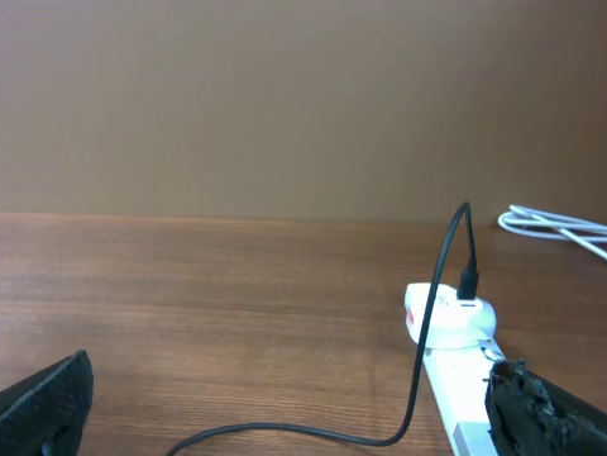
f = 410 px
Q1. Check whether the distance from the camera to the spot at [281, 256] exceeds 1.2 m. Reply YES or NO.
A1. NO.

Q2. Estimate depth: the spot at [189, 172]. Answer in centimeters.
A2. 61.8 cm.

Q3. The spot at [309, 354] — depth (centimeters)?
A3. 37.6 cm.

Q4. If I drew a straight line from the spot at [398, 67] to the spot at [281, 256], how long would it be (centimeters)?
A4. 30.1 cm.

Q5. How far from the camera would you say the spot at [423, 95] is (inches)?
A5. 22.7 in.

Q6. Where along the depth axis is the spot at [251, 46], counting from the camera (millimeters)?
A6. 544 mm.

